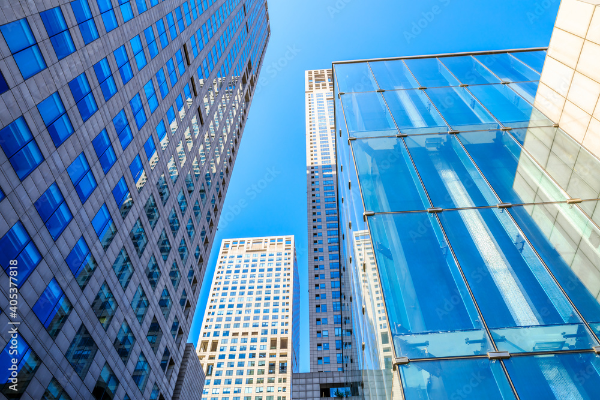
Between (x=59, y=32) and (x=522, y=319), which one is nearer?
(x=522, y=319)

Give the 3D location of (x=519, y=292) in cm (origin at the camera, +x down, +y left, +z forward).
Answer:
(199, -473, 755)

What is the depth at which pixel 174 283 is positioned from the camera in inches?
1510

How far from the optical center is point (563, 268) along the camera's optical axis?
796 centimetres

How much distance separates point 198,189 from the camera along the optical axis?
44.9 metres

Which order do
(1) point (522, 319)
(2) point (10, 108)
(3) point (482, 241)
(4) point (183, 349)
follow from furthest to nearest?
(4) point (183, 349) > (2) point (10, 108) > (3) point (482, 241) > (1) point (522, 319)

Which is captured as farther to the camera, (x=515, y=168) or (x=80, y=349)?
(x=80, y=349)

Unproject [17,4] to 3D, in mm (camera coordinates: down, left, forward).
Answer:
(-10119, 14605, 18141)

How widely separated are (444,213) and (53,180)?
865 inches

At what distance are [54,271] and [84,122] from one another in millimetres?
10033

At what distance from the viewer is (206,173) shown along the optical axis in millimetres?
47469

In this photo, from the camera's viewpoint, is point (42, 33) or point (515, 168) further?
point (42, 33)

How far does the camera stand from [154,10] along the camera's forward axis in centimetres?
3338

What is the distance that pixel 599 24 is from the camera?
31.5 ft

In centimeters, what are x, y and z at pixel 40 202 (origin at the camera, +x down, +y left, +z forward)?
(17, 1475, 1994)

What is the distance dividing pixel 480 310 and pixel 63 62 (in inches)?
1016

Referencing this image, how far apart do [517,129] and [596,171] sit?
302cm

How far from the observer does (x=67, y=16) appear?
2202 centimetres

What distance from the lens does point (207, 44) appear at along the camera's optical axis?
4766cm

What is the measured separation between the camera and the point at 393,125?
13.1m

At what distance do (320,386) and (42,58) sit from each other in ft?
143

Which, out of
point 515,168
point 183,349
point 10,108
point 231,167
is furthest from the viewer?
point 231,167

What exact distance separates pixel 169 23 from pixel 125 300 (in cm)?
2785
